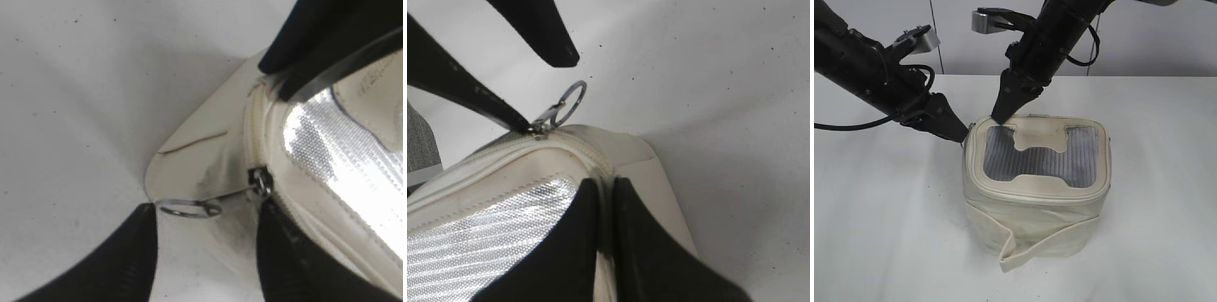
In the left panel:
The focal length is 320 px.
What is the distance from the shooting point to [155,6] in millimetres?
268

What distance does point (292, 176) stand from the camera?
12.4cm

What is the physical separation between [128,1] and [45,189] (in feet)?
0.52

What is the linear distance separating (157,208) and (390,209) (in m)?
0.15

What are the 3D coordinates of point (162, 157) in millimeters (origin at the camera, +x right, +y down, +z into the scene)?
(-29, 5, 242)

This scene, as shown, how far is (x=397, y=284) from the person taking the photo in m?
0.14

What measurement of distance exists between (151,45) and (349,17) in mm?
190

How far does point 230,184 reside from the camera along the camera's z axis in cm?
13.7

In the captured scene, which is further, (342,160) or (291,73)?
(342,160)

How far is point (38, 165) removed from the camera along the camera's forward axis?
0.21m

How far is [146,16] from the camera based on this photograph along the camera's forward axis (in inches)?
10.37

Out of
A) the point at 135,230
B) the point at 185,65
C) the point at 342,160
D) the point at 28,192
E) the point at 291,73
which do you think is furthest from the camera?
the point at 185,65

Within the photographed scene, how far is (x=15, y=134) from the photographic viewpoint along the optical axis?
207 mm

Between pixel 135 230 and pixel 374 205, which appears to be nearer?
pixel 135 230

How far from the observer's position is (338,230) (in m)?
0.13

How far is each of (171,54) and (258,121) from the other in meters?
0.17

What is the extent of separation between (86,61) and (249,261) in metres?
0.18

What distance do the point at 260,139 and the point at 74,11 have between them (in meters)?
0.19

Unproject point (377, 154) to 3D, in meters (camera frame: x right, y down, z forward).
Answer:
(0.078, 0.001, 0.147)

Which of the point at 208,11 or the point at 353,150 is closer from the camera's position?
the point at 353,150

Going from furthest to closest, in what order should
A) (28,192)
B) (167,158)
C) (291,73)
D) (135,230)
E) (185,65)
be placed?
(185,65) → (167,158) → (28,192) → (291,73) → (135,230)

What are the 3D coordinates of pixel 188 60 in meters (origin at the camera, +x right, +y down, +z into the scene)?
(-0.011, -0.077, 0.274)

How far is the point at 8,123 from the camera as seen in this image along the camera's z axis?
8.15 inches
